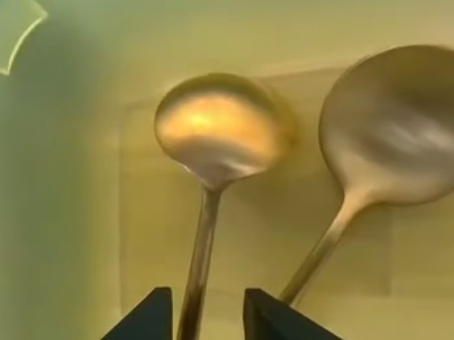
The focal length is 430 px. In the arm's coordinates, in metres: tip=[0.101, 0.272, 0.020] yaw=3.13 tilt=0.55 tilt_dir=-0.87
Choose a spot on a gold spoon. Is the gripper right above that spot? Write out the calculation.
Gold spoon: pixel (411, 107)
Going straight down, the gripper lands at: (231, 296)
Gap right in the image: about 0.048 m
Gap up in the image: about 0.046 m
Image right, in the arm's axes = (cos(yaw), sin(yaw)) = (cos(3.13), sin(3.13)) = (-1.000, 0.012)
Image up, in the arm's axes = (-sin(yaw), cos(yaw)) = (-0.012, -1.000)
Move = gap right * image right + gap up * image up = 0.048 * (-1.000, 0.012) + 0.046 * (-0.012, -1.000) = (-0.049, -0.045) m
Goal = tip + move = (0.101, 0.272) + (-0.049, -0.045) = (0.052, 0.227) m
Length of the move = sqrt((-0.049)^2 + (-0.045)^2) = 0.067 m
Lined up (within 0.02 m)? 0.067 >= 0.02, so no
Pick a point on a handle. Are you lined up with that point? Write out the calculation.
Handle: pixel (202, 251)
Going straight down, the gripper lands at: (231, 296)
Gap right in the image: about -0.008 m
Gap up in the image: about 0.014 m
Image right, in the arm's axes = (cos(yaw), sin(yaw)) = (cos(3.13), sin(3.13)) = (-1.000, 0.012)
Image up, in the arm's axes = (-sin(yaw), cos(yaw)) = (-0.012, -1.000)
Move = gap right * image right + gap up * image up = -0.008 * (-1.000, 0.012) + 0.014 * (-0.012, -1.000) = (0.008, -0.014) m
Goal = tip + move = (0.101, 0.272) + (0.008, -0.014) = (0.109, 0.258) m
Length of the move = sqrt(0.008^2 + (-0.014)^2) = 0.016 m
Lined up (within 0.02 m)? 0.016 < 0.02, so yes
